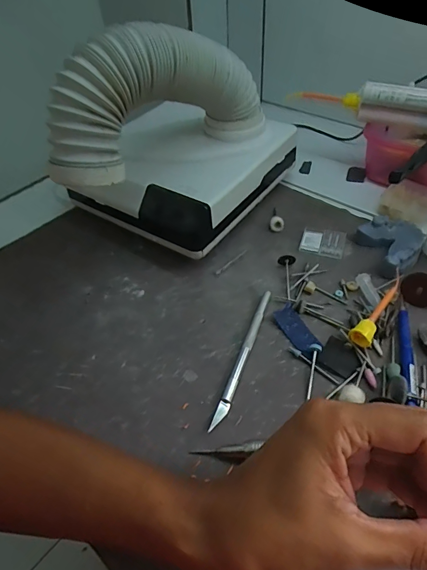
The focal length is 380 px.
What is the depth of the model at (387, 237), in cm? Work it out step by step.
Edges: (374, 216), (412, 267)
Actual size parallel to the image plane ≈ 6.4 cm
Size in pixels = √((412 − 374)² + (267 − 216)²) = 64 px
Depth = focal length × actual size / size in pixels = 380 × 6.4 / 64 = 38.0 cm
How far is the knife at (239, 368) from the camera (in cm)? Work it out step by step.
Edges: (269, 291), (212, 430)
Actual size parallel to the image plane ≈ 12.5 cm
Size in pixels = √((269 − 212)² + (430 − 291)²) = 150 px
Depth = focal length × actual size / size in pixels = 380 × 12.5 / 150 = 31.7 cm
